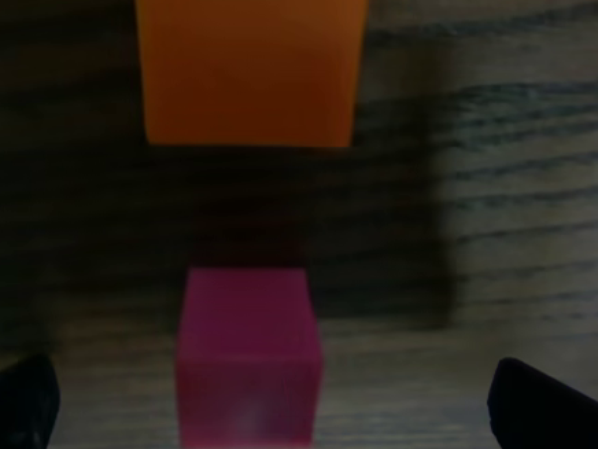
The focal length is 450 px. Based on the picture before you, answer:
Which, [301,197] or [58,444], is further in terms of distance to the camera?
[58,444]

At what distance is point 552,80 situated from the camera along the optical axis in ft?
0.274

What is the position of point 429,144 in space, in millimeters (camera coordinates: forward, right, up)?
(87, 25, 15)

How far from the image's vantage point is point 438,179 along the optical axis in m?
0.091

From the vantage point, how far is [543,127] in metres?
0.088

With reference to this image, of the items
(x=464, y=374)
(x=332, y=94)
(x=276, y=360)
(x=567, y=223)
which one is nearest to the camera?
(x=332, y=94)

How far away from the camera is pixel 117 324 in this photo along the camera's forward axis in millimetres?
101

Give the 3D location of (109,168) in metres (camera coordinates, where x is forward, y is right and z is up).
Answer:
(0.082, -0.036, 0.011)

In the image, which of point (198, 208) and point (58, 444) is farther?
point (58, 444)

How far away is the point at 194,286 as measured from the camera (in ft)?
0.298

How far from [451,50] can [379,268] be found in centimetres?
4.7

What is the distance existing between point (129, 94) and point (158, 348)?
0.199 ft

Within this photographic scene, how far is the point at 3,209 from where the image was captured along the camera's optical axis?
83mm

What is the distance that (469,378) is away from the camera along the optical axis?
0.123 metres

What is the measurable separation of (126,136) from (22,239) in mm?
32

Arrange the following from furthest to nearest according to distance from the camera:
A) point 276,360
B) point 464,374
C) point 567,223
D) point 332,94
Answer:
point 464,374 → point 567,223 → point 276,360 → point 332,94

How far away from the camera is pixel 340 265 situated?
3.91 inches

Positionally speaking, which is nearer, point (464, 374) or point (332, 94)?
point (332, 94)

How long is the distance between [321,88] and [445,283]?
0.067m

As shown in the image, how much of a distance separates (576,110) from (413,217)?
36 millimetres

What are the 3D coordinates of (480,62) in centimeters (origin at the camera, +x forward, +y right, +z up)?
(8.0, 3.2, 2.9)

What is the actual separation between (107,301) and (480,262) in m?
0.085

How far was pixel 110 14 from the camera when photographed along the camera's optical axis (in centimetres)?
6.9
